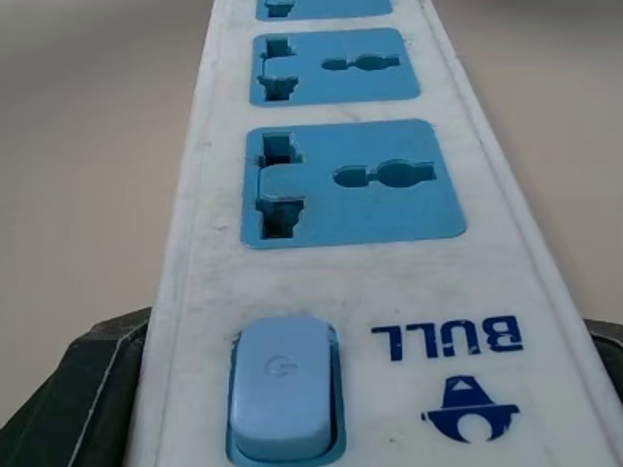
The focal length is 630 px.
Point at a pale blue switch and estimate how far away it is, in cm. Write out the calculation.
Location: (278, 413)
Edges: (232, 389), (329, 389)
Size in the image = 329 - 232 = 97 px
Real size: about 1.0 cm
Depth = focal length * real size / size in the image = 630 * 1.0 / 97 = 6.5 cm
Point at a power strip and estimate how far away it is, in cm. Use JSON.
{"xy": [364, 297], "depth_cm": 8.0}
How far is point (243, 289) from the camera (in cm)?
8.1
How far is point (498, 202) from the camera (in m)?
0.094
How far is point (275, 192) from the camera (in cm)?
9.8
